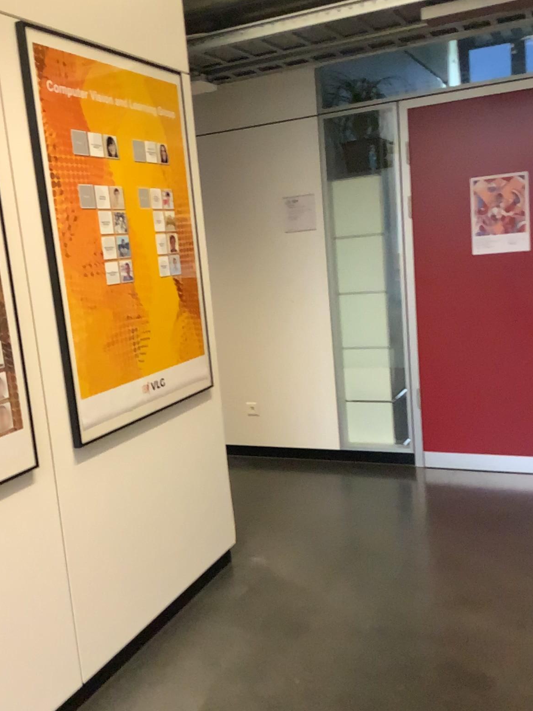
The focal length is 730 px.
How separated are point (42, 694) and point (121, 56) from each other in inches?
83.5

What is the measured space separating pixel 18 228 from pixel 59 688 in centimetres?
141

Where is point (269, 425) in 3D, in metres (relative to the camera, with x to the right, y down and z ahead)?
(0.02, 0.47, 4.88)

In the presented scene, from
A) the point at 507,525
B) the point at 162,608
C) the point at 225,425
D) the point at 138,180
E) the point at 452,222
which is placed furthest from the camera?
the point at 225,425

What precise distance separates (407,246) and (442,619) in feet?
7.41

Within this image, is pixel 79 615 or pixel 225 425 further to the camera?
pixel 225 425

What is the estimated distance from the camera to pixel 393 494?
4061 mm

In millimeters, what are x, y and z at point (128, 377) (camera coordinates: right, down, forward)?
(-491, 78, 2580)

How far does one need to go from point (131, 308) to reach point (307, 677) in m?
1.40

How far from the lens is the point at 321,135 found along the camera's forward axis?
14.5 ft

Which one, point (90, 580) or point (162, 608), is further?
point (162, 608)

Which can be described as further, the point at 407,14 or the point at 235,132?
the point at 235,132

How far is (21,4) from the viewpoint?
2.13 m

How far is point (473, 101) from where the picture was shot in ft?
13.2

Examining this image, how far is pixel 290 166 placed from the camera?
4496mm

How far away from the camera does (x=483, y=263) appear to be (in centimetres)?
414

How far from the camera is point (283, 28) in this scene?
3218mm

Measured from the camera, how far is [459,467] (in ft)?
14.2

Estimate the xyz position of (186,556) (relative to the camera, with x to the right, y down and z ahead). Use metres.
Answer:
(-0.33, 0.82, 2.98)

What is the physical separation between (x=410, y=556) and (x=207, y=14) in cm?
278

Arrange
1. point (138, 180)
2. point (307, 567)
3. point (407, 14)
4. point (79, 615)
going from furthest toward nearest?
1. point (307, 567)
2. point (407, 14)
3. point (138, 180)
4. point (79, 615)

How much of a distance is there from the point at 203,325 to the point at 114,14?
1238 millimetres

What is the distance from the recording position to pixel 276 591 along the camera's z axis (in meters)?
3.05
